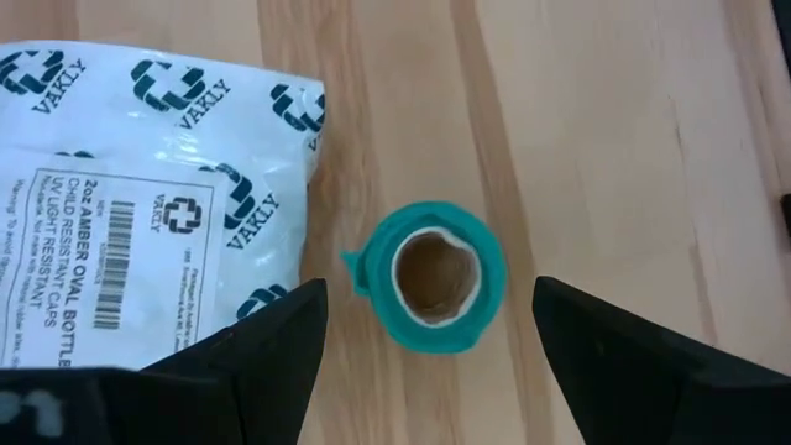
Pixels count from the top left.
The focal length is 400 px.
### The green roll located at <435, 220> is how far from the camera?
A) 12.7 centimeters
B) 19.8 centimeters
A

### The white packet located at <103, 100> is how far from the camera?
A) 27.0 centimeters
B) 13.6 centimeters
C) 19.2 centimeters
B

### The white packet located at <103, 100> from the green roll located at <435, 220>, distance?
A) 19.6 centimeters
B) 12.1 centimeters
B

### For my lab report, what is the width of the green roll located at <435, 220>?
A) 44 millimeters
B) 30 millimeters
A

